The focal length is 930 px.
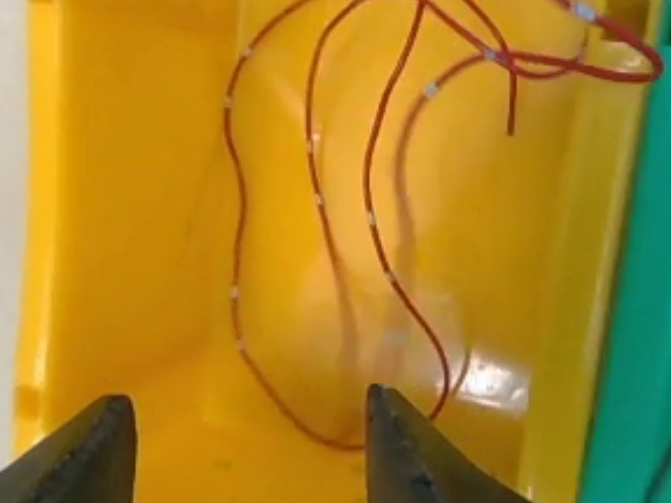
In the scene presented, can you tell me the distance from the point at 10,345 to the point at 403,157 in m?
0.143

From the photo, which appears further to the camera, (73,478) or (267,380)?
(267,380)

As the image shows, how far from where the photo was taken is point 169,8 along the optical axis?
225 millimetres

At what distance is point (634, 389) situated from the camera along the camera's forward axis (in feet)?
0.521

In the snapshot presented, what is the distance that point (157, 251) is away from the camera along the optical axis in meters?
0.233

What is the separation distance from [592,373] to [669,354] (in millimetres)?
13

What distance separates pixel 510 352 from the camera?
239 mm

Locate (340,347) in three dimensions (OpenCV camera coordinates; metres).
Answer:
(0.001, 0.027, 0.255)

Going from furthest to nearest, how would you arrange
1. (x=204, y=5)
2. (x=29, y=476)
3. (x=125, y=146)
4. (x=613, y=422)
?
(x=204, y=5)
(x=125, y=146)
(x=613, y=422)
(x=29, y=476)

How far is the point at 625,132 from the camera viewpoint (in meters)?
0.153

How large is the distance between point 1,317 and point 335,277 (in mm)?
116

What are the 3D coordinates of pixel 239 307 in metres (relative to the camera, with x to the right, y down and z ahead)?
(-0.028, 0.016, 0.263)

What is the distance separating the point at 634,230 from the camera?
0.514ft

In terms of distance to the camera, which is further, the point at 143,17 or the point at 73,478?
the point at 143,17

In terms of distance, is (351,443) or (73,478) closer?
(73,478)

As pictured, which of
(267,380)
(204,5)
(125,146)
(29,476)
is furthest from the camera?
(267,380)

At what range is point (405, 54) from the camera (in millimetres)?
241

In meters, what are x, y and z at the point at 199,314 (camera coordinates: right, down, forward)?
(-0.038, 0.018, 0.258)

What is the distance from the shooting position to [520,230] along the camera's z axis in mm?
235

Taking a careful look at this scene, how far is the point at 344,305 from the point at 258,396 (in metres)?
0.038

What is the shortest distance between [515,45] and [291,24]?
0.196ft

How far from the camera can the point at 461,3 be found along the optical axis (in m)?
0.235

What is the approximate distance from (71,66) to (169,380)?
91 millimetres
